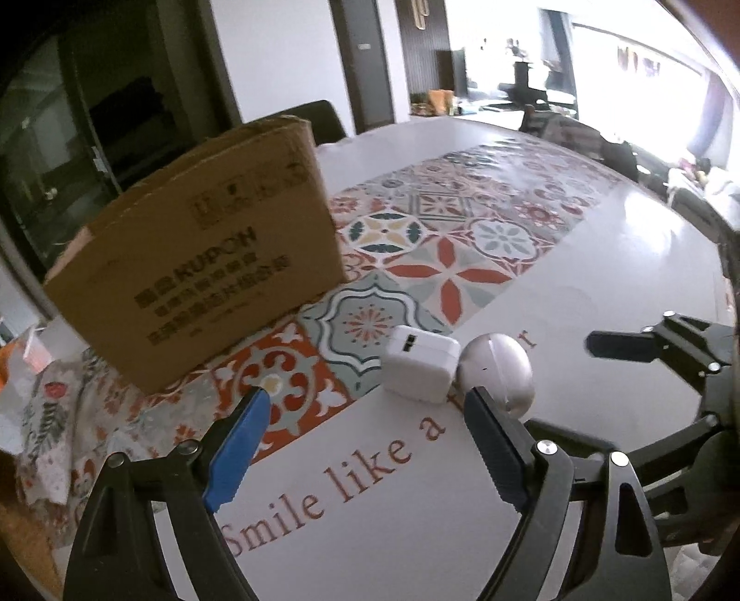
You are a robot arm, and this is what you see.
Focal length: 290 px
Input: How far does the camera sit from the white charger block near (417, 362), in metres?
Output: That's 0.153 m.
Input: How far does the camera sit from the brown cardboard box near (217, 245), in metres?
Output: That's 0.173 m.
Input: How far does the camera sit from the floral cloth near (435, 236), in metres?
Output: That's 0.295 m.
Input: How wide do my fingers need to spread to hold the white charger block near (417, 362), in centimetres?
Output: The white charger block near (417, 362): about 4.2 cm.
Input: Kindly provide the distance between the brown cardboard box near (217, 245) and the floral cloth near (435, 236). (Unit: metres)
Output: I'd say 0.219 m.
